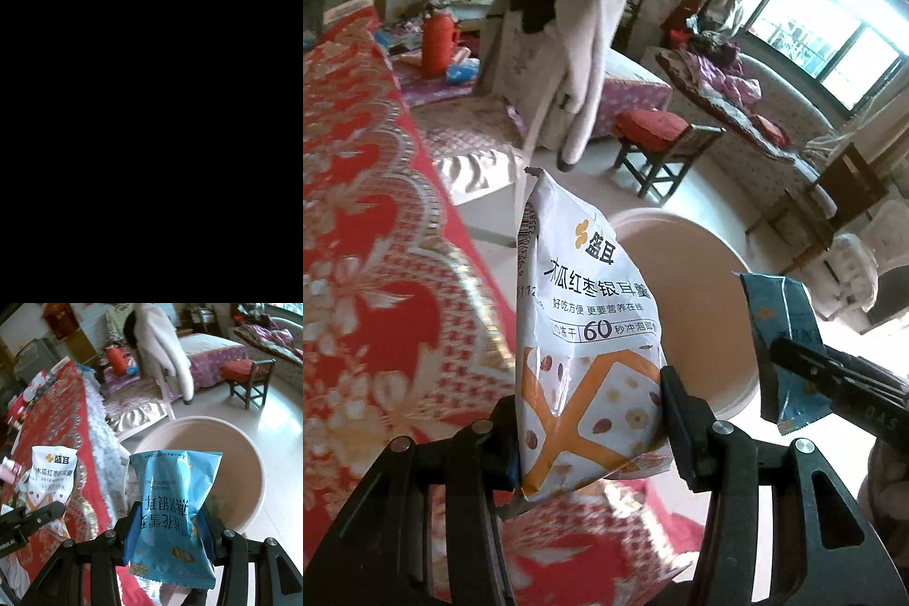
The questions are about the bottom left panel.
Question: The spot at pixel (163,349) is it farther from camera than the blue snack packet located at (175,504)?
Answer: yes

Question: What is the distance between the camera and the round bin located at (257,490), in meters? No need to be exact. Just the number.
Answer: 0.19

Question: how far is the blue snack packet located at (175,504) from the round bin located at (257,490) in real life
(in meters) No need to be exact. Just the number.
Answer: 0.18

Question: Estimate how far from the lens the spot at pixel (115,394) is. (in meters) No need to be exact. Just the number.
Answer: 0.98

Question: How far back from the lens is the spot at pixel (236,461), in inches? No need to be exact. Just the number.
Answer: 12

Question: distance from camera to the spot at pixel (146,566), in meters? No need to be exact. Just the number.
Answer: 0.08

